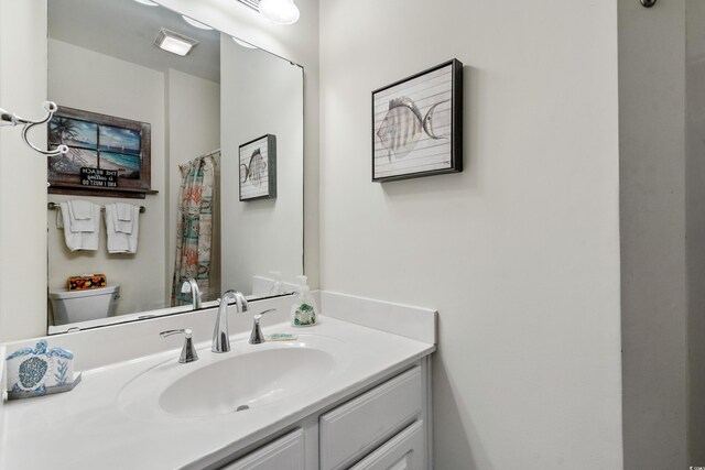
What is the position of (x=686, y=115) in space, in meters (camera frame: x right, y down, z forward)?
(0.72, -0.26, 0.72)

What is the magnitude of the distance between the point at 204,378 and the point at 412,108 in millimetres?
1032

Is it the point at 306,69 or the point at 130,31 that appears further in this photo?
the point at 306,69

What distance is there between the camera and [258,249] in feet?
4.38

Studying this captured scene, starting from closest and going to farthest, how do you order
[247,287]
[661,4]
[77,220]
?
[661,4]
[77,220]
[247,287]

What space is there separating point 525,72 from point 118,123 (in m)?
1.16

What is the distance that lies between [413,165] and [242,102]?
713mm

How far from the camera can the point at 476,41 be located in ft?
3.25

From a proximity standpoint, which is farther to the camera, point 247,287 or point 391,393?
point 247,287

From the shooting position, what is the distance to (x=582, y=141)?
81cm

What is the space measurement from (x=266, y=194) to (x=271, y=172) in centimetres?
10

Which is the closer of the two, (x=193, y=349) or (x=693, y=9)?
(x=693, y=9)

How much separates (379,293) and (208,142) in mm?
814

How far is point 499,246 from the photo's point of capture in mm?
952

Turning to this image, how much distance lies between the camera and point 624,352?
753 millimetres

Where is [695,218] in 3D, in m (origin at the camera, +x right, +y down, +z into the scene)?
(0.74, -0.04, 0.73)

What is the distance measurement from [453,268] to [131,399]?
2.96 ft

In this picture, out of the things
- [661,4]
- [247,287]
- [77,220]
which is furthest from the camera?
[247,287]

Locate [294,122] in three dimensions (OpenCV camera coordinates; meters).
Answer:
(-0.25, -0.48, 1.44)

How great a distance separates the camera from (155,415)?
695 mm

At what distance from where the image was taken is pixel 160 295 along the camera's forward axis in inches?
42.3

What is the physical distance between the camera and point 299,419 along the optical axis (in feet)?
2.33

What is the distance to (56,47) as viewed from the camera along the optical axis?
894mm
